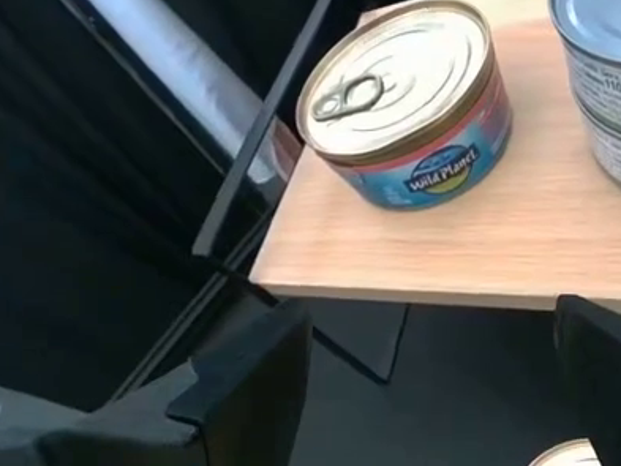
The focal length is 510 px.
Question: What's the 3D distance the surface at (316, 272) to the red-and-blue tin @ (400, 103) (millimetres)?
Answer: 80 mm

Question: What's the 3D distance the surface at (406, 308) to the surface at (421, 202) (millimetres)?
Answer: 174 mm

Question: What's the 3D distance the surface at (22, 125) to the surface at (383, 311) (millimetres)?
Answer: 964 mm

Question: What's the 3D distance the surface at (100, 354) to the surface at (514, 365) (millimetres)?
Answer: 1189 mm

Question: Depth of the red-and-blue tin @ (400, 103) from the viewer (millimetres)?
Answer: 191 mm

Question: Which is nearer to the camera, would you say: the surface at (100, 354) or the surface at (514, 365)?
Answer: the surface at (514, 365)

